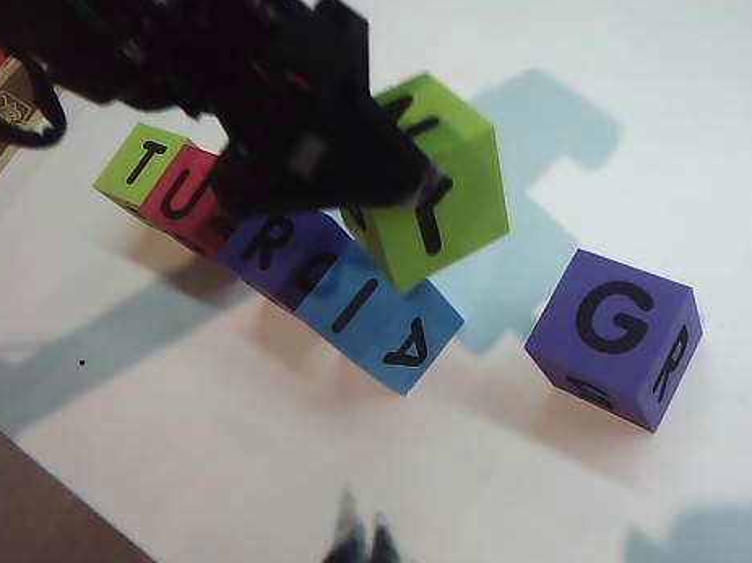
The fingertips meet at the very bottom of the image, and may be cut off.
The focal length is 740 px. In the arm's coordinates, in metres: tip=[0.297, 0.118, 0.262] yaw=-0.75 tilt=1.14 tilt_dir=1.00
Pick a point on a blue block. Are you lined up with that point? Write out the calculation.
Blue block: at (387, 331)
Where the gripper would land if lowered vertically: below the image
Gap right in the image ≈ -0.099 m
Gap up in the image ≈ 0.139 m
Image right, in the arm's axes = (cos(yaw), sin(yaw)) = (cos(-0.75), sin(-0.75)) = (0.732, -0.682)
Image up, in the arm's axes = (-sin(yaw), cos(yaw)) = (0.682, 0.732)
Move = gap right × image right + gap up × image up = -0.099 × (0.732, -0.682) + 0.139 × (0.682, 0.732) = (0.022, 0.169) m
Goal = tip + move = (0.297, 0.118) + (0.022, 0.169) = (0.319, 0.287) m
Distance to move = √(0.022² + 0.169²) = 0.170 m
Lined up (within 0.02 m)? 0.170 ≥ 0.02, so no
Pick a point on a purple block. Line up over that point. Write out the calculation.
Purple block: at (618, 331)
Where the gripper would land if lowered vertically: below the image
Gap right in the image ≈ 0.014 m
Gap up in the image ≈ 0.111 m
Image right, in the arm's axes = (cos(yaw), sin(yaw)) = (cos(-0.75), sin(-0.75)) = (0.732, -0.682)
Image up, in the arm's axes = (-sin(yaw), cos(yaw)) = (0.682, 0.732)
Move = gap right × image right + gap up × image up = 0.014 × (0.732, -0.682) + 0.111 × (0.682, 0.732) = (0.086, 0.072) m
Goal = tip + move = (0.297, 0.118) + (0.086, 0.072) = (0.383, 0.190) m
Distance to move = √(0.086² + 0.072²) = 0.112 m
Lined up already (within 0.02 m)? 0.112 ≥ 0.02, so no
